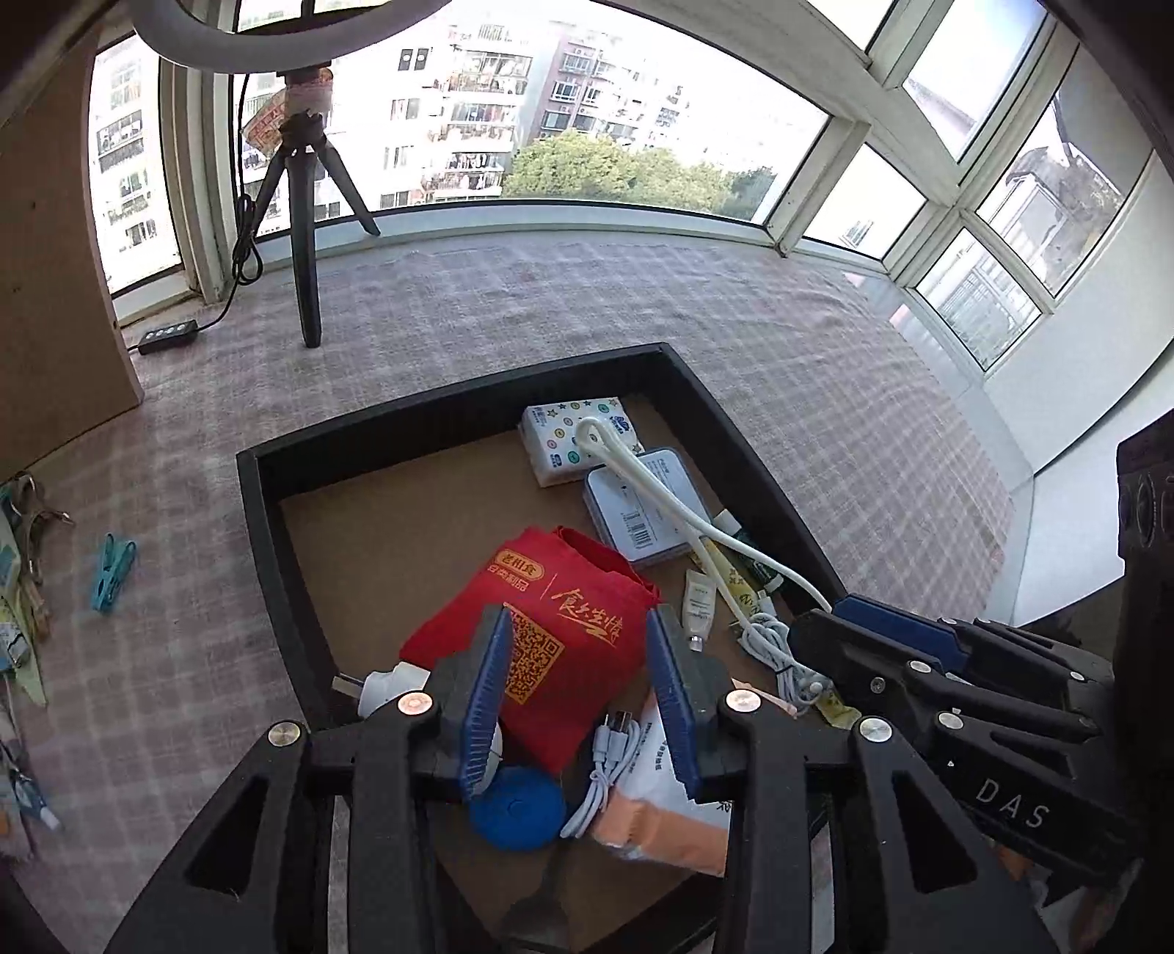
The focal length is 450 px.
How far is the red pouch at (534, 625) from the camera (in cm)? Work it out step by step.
Real size ≈ 9.5 cm
Edges: (473, 578), (619, 690)
Apparent size = √((619 - 473)² + (690 - 578)²) = 184 px
Distance from the camera = focal length × real size / apparent size = 450 × 9.5 / 184 = 23.2 cm
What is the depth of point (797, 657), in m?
0.13
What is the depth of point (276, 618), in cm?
17.1
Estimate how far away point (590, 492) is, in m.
0.28
